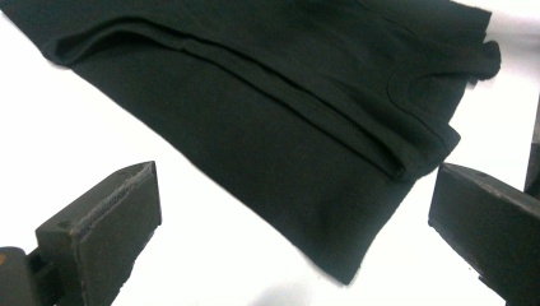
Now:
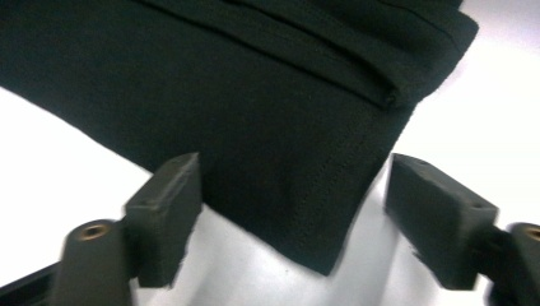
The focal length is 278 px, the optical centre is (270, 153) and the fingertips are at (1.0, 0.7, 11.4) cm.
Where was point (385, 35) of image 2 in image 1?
[399, 130]
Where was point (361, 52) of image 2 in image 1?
[381, 138]
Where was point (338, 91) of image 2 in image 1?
[363, 161]
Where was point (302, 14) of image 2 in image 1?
[344, 105]
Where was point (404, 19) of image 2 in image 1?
[412, 122]
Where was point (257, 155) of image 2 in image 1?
[305, 194]
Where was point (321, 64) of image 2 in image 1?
[353, 141]
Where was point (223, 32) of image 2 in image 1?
[287, 105]
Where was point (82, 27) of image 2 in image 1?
[188, 82]
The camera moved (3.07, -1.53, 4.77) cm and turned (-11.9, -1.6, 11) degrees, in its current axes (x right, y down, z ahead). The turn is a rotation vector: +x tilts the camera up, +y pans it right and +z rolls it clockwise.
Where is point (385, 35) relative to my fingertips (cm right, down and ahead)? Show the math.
Same point in image 1: (399, 130)
Lens distortion: small
Corrected for the turn = (399, 130) rotated by (11.9, 1.6, -11) degrees = (402, 42)
Disparity in x = 402 − 385 = 17 px
Pixels from centre = 402 − 270 = 132 px
Depth = (focal length × move right − pixels from centre × move ahead) / disparity = (278 × 3.07 − 132 × 4.77) / 17 = (853.46 − 629.64) / 17 = 223.82 / 17 = 13.2 cm
Right of the camera = (x − centre x) × depth / focal length = (385 − 270) × 13.2 / 278 = 5.5 cm
Down from the camera = (y − centre y) × depth / focal length = (35 − 153) × 13.2 / 278 = -5.6 cm
From the fingertips = (right, down, depth) − fingertips = (5.5, -5.6, 13.2) − (1.0, 0.7, 11.4) = (4.5, -6.3, 1.8) cm
Would the fingertips close on that exact spot? no
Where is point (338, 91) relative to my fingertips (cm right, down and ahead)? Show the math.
Same point in image 1: (363, 161)
Lens distortion: small
Corrected for the turn = (363, 161) rotated by (11.9, 1.6, -11) degrees = (368, 83)
Disparity in x = 368 − 338 = 30 px
Pixels from centre = 368 − 270 = 98 px
Depth = (focal length × move right − pixels from centre × move ahead) / disparity = (278 × 3.07 − 98 × 4.77) / 30 = (853.46 − 467.46) / 30 = 386 / 30 = 12.9 cm
Right of the camera = (x − centre x) × depth / focal length = (338 − 270) × 12.9 / 278 = 3.2 cm
Down from the camera = (y − centre y) × depth / focal length = (91 − 153) × 12.9 / 278 = -2.9 cm
From the fingertips = (right, down, depth) − fingertips = (3.2, -2.9, 12.9) − (1.0, 0.7, 11.4) = (2.2, -3.6, 1.5) cm
Would the fingertips close on that exact spot? no
